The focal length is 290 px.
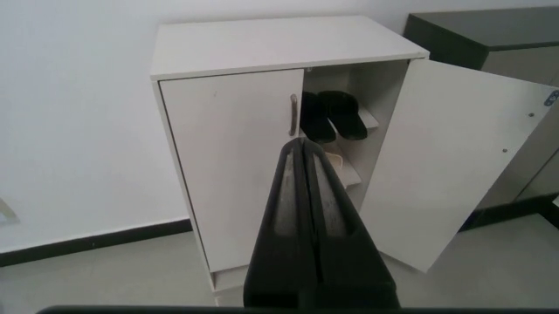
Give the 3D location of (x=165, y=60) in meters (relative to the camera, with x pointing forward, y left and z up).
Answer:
(0.506, 0.199, 0.177)

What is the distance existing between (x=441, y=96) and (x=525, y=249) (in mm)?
1172

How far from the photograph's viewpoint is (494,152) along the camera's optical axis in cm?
63.0

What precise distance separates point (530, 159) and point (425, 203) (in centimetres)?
56.1

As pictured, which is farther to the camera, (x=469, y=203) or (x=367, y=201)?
(x=367, y=201)

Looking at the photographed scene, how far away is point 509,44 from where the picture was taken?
65.1cm

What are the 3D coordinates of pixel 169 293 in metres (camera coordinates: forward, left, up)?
(1.031, 0.390, -0.476)

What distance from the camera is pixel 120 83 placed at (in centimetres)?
75.6

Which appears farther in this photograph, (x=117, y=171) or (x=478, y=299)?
(x=478, y=299)

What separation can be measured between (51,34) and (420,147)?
91.0cm

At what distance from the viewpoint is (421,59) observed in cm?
59.4

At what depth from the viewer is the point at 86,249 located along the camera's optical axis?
1.110 m

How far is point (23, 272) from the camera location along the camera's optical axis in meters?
1.054

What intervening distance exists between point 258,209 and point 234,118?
0.990 ft

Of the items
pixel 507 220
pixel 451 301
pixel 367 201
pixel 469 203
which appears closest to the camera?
pixel 469 203

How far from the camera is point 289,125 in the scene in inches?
24.09

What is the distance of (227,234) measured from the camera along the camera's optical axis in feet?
2.628

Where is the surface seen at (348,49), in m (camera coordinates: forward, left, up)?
(0.579, -0.140, 0.225)

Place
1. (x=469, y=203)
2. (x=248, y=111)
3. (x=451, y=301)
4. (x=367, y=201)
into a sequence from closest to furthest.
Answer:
(x=248, y=111) → (x=469, y=203) → (x=367, y=201) → (x=451, y=301)

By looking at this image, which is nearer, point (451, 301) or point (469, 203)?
point (469, 203)

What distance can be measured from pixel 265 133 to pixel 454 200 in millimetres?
529

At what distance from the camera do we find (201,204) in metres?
0.690

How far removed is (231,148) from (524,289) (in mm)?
1379
